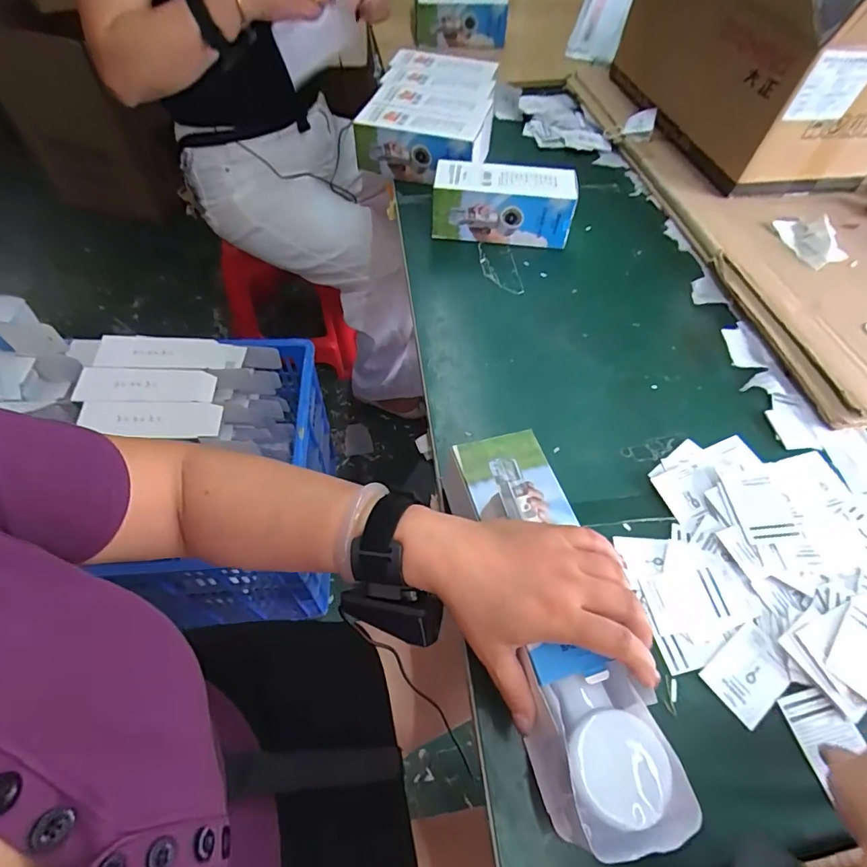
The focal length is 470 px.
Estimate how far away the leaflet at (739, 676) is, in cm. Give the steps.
Opposite edges: (777, 645), (722, 703)
Physical span ≈ 6.0 cm
Span in pixels = sqrt((777 - 722)^2 + (703 - 645)^2) = 80 px
Depth = focal length * physical span / span in pixels = 470 * 6.0 / 80 = 35.2 cm
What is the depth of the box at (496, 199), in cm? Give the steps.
Opposite edges: (432, 199), (575, 210)
Physical span ≈ 19.3 cm
Span in pixels = sqrt((575 - 432)^2 + (210 - 199)^2) = 143 px
Depth = focal length * physical span / span in pixels = 470 * 19.3 / 143 = 63.4 cm
